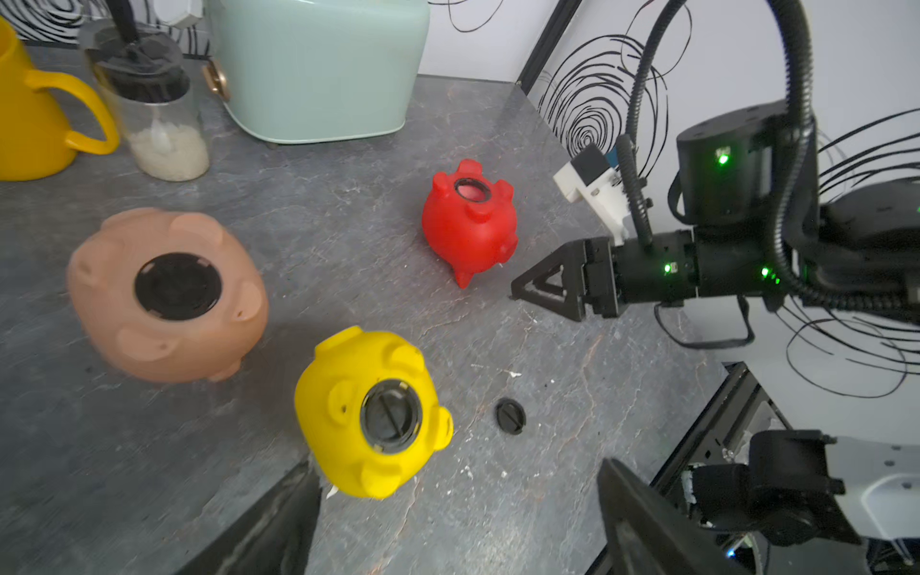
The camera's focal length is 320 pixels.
Scanning the photo from its right edge to its left, does the centre come before or after the pink piggy bank located at x=165, y=293? Return JSON.
Answer: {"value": "before"}
If a sheet slid horizontally across the camera's lens and covered the pink piggy bank located at x=165, y=293 before the yellow piggy bank located at x=368, y=413, which side did it come in from, right or left? Return JSON.
Answer: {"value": "left"}
